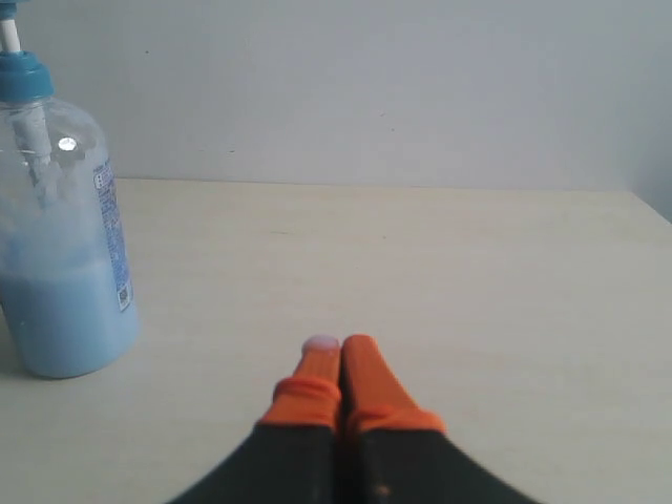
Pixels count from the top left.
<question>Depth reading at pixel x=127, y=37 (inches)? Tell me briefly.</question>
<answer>I'd estimate 22.4 inches.</answer>
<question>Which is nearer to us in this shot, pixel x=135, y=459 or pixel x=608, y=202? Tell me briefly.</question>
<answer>Pixel x=135, y=459, it seems.</answer>
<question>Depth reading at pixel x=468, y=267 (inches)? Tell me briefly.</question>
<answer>Approximately 19.5 inches.</answer>
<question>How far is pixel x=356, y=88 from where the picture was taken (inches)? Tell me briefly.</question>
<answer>It's about 23.3 inches away.</answer>
